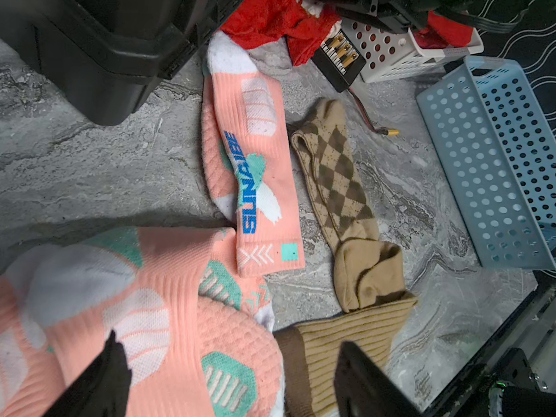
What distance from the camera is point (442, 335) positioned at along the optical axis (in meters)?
0.420

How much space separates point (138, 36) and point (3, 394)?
199 mm

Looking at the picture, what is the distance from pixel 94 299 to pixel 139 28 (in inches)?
5.40

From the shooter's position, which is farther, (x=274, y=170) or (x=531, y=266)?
(x=531, y=266)

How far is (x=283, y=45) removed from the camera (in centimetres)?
38.0

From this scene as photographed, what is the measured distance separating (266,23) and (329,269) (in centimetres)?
26.2

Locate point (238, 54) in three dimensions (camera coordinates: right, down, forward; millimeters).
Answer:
(-39, -138, 283)

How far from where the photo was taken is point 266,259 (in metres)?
0.275

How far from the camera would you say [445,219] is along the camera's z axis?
488mm

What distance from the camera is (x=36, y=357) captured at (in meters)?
0.176

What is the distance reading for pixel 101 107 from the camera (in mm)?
198

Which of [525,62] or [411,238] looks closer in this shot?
[411,238]

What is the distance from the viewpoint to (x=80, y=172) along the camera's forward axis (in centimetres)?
21.5

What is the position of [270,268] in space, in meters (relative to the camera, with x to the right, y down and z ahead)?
(-0.009, 0.049, 0.278)

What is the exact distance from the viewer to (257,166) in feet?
0.922

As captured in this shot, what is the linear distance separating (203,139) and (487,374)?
44.9 cm

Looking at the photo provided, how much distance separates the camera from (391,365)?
0.359 meters

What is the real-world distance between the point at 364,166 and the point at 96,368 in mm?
379

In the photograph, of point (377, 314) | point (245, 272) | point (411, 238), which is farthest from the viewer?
point (411, 238)

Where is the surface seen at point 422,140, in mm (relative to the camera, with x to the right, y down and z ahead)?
(217, -101, 507)

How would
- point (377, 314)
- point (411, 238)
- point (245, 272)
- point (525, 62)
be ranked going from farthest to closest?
point (525, 62) > point (411, 238) > point (377, 314) > point (245, 272)

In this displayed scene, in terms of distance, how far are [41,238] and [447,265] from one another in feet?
1.555
